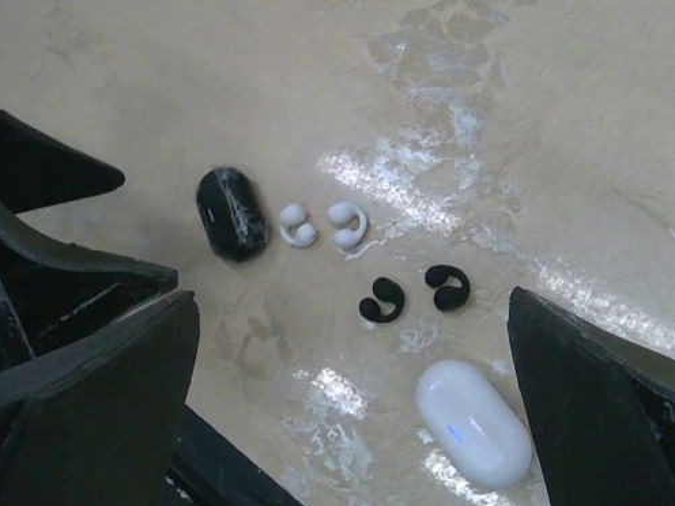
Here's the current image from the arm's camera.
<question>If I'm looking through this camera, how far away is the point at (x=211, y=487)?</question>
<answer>About 32.8 centimetres.</answer>
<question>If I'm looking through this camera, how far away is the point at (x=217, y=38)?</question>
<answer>About 40.6 centimetres.</answer>
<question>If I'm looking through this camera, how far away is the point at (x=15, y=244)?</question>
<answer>About 20.4 centimetres.</answer>
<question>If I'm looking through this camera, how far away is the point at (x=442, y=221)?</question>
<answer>About 30.9 centimetres.</answer>
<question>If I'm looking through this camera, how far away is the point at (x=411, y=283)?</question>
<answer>About 30.9 centimetres.</answer>
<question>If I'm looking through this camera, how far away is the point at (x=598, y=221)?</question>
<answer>About 27.8 centimetres.</answer>
